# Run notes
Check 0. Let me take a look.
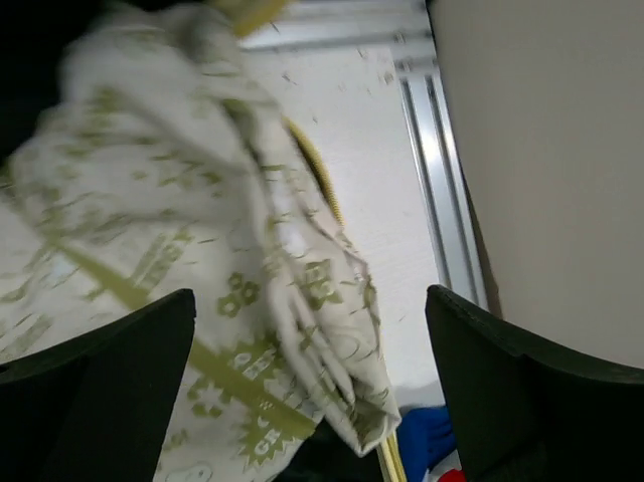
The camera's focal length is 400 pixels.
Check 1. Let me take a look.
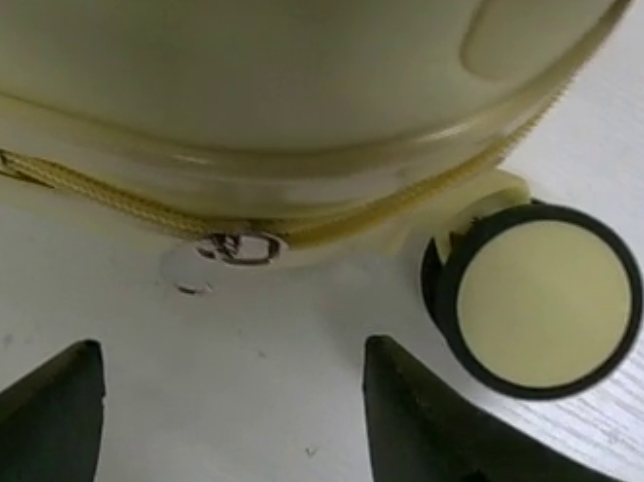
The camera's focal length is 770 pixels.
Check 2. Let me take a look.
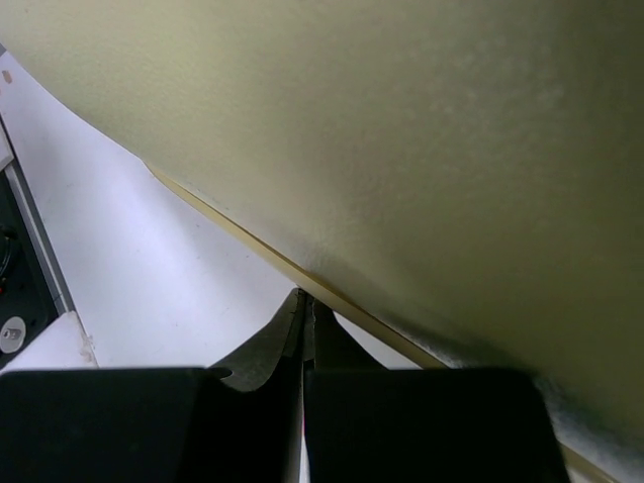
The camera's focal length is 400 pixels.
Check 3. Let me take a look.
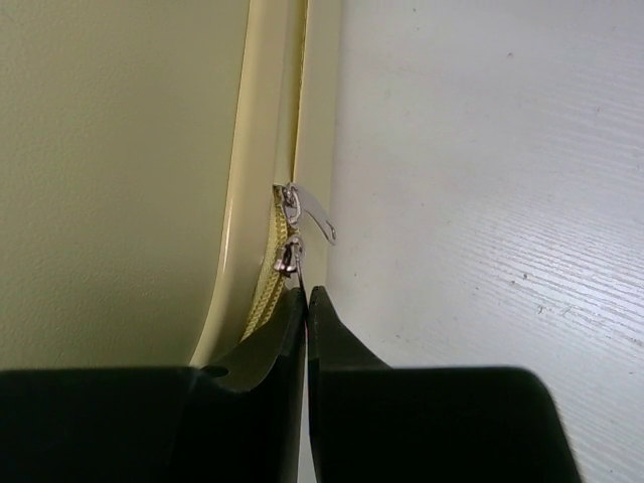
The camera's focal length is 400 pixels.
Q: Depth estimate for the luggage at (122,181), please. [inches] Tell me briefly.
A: Its depth is about 4.5 inches.
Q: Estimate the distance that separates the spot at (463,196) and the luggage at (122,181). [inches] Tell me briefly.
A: 7.3 inches
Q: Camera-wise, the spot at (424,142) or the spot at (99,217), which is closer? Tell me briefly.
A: Should be the spot at (99,217).
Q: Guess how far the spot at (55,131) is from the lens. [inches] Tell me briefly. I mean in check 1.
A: About 4.6 inches.
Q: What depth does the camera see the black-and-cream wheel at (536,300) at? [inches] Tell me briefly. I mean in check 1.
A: 8.6 inches.
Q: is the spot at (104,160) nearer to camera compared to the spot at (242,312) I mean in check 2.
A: No
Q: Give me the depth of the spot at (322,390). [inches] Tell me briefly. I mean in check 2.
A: Around 1.3 inches.
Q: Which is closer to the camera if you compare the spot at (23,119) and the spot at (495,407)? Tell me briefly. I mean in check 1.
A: That's the spot at (23,119).
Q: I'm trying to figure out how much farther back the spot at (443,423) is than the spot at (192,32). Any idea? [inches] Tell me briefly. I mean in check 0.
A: Roughly 5.8 inches.
